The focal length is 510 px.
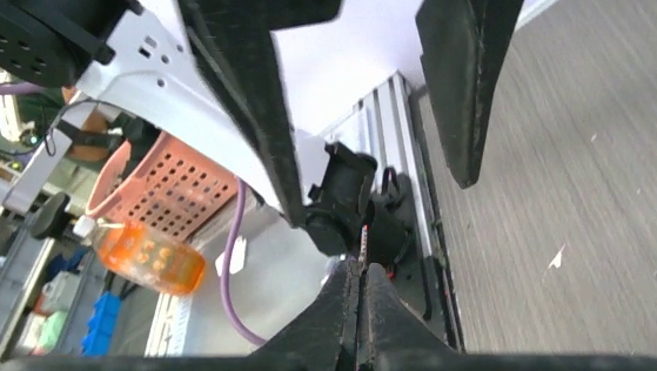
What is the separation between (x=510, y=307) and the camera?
41.2 centimetres

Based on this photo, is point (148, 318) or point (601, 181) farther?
point (148, 318)

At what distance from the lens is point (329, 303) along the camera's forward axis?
0.343 ft

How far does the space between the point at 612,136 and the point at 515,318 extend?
180mm

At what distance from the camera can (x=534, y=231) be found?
43.5cm

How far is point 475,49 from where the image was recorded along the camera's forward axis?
166 millimetres

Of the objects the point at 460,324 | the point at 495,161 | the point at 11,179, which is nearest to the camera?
the point at 460,324

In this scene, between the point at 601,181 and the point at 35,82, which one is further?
the point at 601,181

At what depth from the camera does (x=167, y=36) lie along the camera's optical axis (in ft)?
1.272

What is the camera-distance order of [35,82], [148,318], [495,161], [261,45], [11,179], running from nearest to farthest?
[261,45]
[35,82]
[495,161]
[11,179]
[148,318]

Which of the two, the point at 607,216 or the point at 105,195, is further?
the point at 105,195

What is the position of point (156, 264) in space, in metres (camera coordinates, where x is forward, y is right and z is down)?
(0.813, -0.266, 0.125)

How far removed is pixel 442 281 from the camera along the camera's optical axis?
49.7 centimetres

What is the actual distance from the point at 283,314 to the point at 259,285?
0.093 m

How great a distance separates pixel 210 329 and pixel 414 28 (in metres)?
0.525

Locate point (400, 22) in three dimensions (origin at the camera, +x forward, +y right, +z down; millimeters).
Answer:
(707, 101, -224)

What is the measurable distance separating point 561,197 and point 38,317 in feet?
12.519

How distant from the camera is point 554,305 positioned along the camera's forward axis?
0.384 m

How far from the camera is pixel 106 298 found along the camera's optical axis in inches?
141.31

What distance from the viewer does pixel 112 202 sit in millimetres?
901

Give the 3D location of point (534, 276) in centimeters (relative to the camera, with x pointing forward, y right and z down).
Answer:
(41.1, 17.3, 7.6)

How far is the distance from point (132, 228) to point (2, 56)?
0.499 metres

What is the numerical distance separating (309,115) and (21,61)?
501 mm
